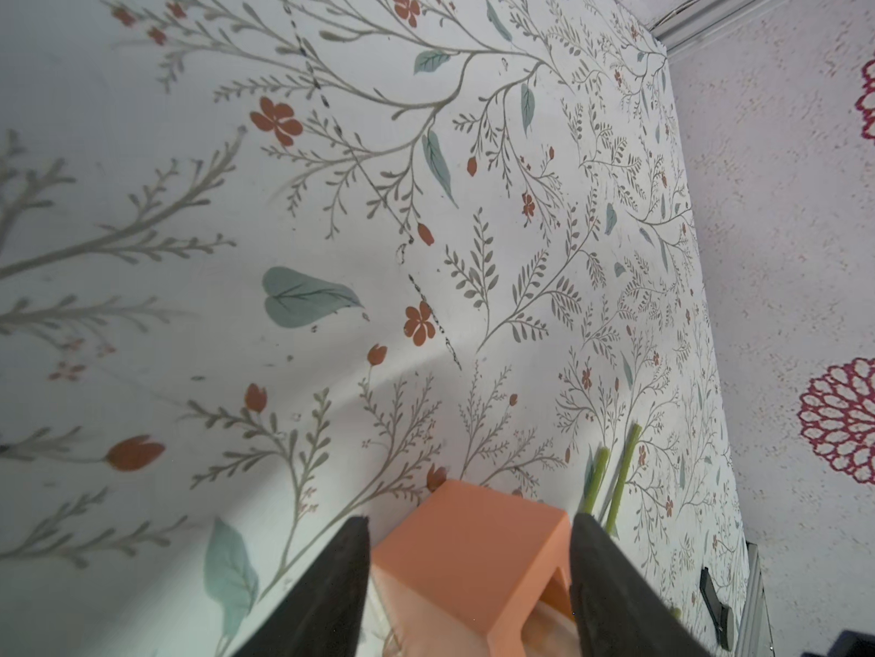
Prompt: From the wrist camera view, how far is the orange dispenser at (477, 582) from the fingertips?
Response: about 0.012m

